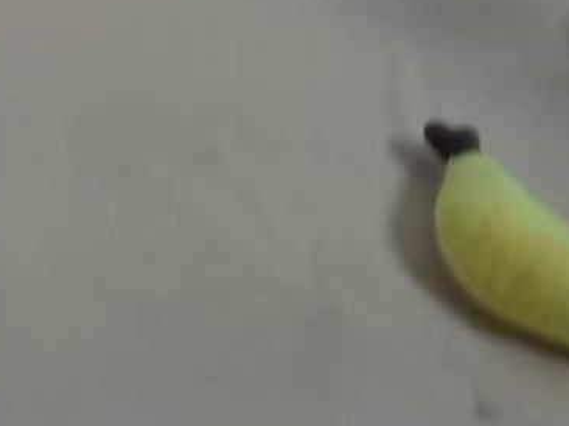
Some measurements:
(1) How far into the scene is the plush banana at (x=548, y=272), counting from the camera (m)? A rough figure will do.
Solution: 0.41
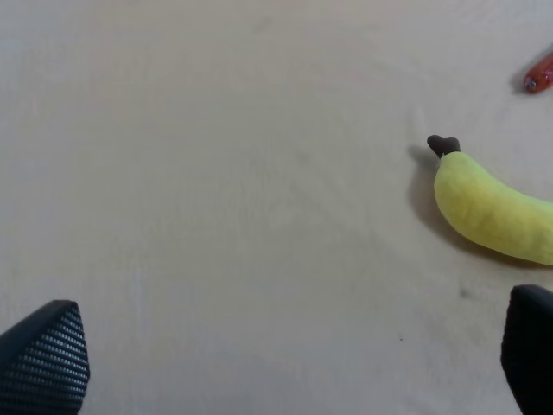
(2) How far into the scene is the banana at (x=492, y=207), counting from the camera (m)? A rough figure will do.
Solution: 0.39
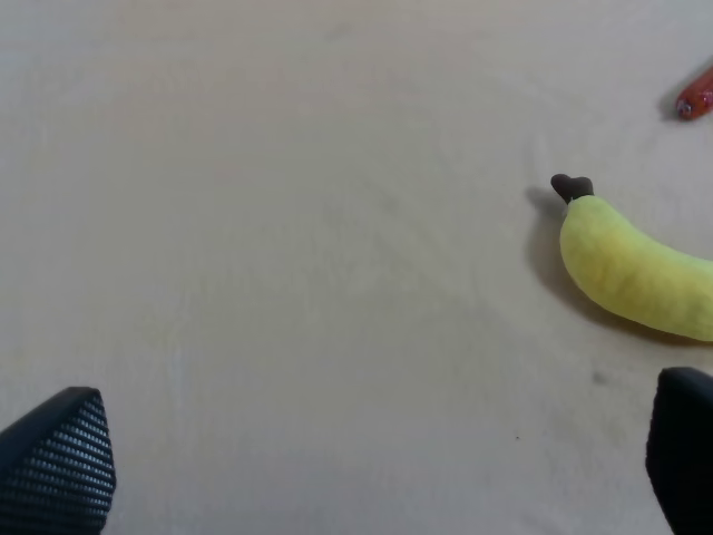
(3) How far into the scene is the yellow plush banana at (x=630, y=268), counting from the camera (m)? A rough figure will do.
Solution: 0.39
